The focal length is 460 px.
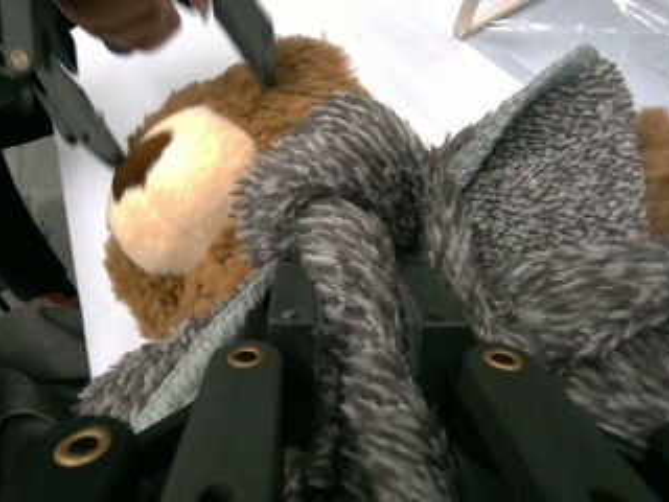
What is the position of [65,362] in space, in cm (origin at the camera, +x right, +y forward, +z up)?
(-20.8, 33.5, -8.6)

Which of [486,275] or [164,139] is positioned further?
[164,139]

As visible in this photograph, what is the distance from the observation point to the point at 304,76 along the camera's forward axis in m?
0.17

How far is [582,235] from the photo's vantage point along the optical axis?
109 mm

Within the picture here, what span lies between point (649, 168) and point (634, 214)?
20 millimetres

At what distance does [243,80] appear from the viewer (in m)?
0.18

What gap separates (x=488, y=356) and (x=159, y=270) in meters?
0.12

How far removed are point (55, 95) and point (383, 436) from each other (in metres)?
0.15

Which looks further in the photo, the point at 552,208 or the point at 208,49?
the point at 208,49

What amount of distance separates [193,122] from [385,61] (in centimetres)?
22.0

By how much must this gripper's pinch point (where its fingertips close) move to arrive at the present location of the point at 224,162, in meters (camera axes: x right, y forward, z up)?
(-0.038, 0.037, 0.036)

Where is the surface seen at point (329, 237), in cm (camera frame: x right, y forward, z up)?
(-0.1, 9.0, 0.3)

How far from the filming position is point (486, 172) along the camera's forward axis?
128mm

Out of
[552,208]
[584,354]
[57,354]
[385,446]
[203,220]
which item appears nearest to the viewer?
[385,446]

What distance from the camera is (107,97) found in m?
0.38

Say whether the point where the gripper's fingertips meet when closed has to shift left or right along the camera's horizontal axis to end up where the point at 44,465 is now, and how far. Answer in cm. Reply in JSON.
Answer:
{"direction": "left", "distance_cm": 3.4}

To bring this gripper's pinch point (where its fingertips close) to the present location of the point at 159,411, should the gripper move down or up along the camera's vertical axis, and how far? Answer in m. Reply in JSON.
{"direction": "down", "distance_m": 0.021}

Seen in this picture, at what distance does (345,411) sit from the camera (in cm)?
7.3

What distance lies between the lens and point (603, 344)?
90mm

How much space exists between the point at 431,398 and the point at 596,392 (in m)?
0.03

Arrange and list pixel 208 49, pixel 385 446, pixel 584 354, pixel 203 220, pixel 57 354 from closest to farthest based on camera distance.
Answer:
1. pixel 385 446
2. pixel 584 354
3. pixel 203 220
4. pixel 57 354
5. pixel 208 49

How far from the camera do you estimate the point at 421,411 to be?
0.07 metres

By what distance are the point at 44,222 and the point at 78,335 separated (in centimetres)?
119.7

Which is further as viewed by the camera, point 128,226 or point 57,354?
point 57,354

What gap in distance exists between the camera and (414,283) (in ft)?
0.28

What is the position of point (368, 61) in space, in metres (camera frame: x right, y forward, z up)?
(0.025, 0.338, 0.140)

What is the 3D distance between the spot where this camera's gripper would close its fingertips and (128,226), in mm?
82
